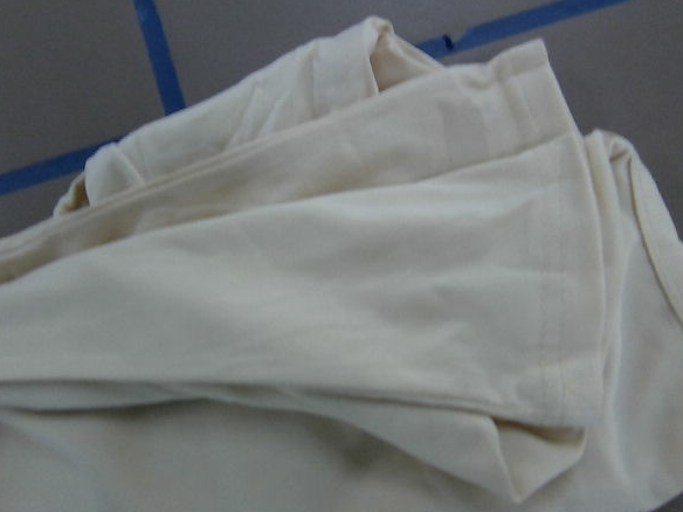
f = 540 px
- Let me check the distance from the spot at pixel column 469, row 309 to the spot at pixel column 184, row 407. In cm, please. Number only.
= 11.2
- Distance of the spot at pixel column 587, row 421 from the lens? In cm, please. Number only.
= 19.5
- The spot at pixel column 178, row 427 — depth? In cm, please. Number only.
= 20.4
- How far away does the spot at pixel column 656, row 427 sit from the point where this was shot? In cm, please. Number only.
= 20.5
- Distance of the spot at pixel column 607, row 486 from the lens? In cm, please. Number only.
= 20.0
